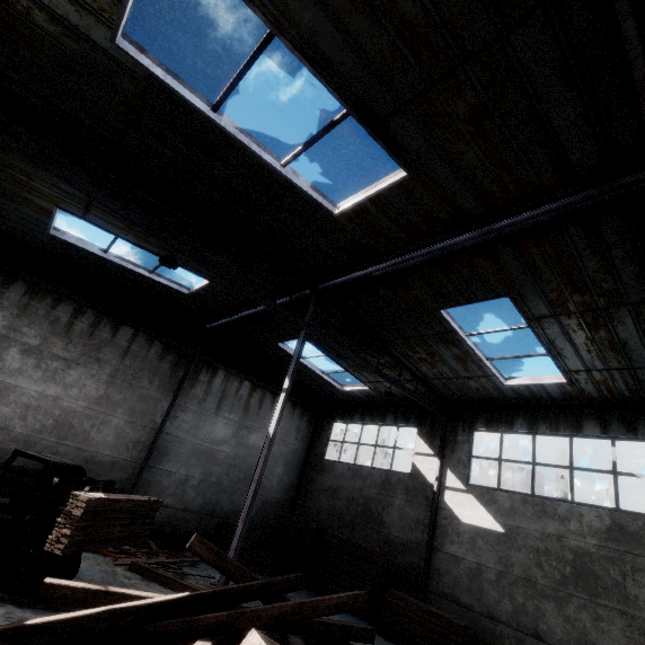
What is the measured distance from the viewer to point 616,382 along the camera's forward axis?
9.90 m

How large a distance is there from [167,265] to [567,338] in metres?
10.1

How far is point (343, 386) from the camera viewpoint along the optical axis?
18.0 m

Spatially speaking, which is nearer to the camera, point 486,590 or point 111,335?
point 486,590

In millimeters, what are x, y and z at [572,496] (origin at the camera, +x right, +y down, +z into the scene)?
(7554, 5273, 10510)

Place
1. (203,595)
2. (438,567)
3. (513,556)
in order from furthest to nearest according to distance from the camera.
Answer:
(438,567)
(513,556)
(203,595)

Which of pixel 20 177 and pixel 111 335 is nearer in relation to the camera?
pixel 20 177

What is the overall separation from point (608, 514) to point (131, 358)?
17.0 m

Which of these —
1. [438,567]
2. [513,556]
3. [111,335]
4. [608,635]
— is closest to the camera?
[608,635]

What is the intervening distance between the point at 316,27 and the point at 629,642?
14.2m

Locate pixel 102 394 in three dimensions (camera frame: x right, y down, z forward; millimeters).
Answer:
(-8337, 2745, 13999)

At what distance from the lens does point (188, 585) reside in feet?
31.2

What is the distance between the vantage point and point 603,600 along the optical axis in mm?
8961

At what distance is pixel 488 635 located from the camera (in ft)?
33.9

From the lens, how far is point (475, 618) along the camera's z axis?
10.8 metres

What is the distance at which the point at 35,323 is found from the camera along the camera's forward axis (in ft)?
42.9

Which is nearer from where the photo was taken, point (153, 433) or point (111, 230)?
point (111, 230)

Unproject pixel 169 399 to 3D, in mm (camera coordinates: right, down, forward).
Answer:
(-6454, 3309, 15541)

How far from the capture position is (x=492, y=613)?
414 inches

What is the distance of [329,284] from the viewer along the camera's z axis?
34.9 feet

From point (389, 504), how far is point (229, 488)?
727 cm

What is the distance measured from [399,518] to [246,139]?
1413 cm

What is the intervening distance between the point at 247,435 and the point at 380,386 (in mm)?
6961
